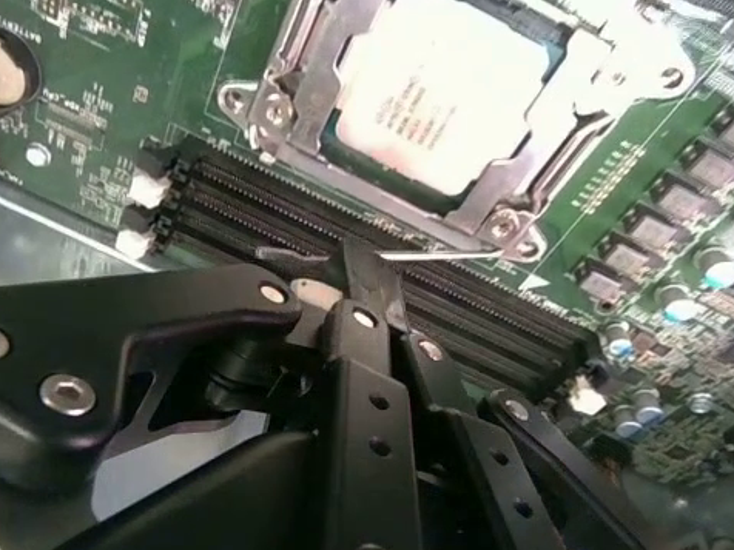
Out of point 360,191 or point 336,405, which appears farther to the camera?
point 360,191

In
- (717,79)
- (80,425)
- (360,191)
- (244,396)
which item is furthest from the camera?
(360,191)

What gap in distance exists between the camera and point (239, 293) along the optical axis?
0.348 ft

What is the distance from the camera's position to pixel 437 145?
0.16 meters

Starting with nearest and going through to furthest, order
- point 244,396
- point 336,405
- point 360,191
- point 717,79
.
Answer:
point 336,405 → point 244,396 → point 717,79 → point 360,191

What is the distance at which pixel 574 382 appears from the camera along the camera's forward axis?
197mm

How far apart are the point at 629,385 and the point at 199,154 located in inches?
6.30

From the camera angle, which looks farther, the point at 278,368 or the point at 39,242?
the point at 39,242

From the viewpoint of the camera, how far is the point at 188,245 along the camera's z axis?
0.20 metres

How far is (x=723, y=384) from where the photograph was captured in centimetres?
20.7

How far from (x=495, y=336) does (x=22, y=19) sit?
17.0 cm

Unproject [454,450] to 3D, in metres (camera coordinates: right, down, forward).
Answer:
(0.014, 0.028, 0.097)

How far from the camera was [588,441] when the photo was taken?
23.1 centimetres

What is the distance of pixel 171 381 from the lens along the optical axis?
0.336 ft

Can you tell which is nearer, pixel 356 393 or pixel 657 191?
pixel 356 393

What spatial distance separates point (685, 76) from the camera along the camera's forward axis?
0.502 ft

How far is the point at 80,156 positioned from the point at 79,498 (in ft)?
0.48

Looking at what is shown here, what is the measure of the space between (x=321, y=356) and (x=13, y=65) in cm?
13.0

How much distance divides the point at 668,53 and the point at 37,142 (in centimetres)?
17.8

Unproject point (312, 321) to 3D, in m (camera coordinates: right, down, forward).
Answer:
(-0.011, 0.009, 0.120)

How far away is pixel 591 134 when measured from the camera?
16.0cm

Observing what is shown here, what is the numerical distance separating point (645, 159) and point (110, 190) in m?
0.16

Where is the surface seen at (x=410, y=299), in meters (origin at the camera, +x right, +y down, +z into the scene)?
(0.014, 0.008, 0.200)
